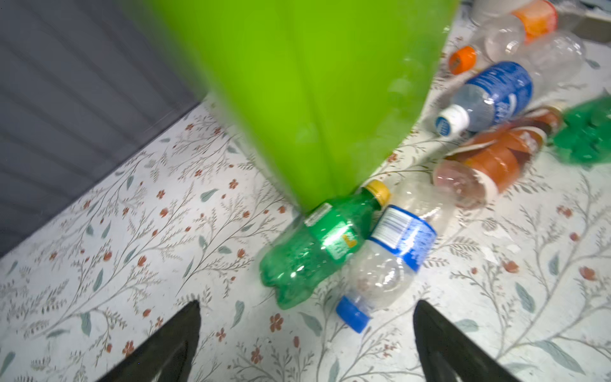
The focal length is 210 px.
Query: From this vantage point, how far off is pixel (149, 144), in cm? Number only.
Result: 48.2
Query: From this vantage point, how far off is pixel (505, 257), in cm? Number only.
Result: 21.5
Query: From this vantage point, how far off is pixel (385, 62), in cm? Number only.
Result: 16.0
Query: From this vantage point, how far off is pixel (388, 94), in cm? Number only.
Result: 19.3
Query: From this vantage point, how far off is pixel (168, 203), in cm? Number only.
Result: 36.4
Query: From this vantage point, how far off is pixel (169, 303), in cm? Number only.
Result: 28.2
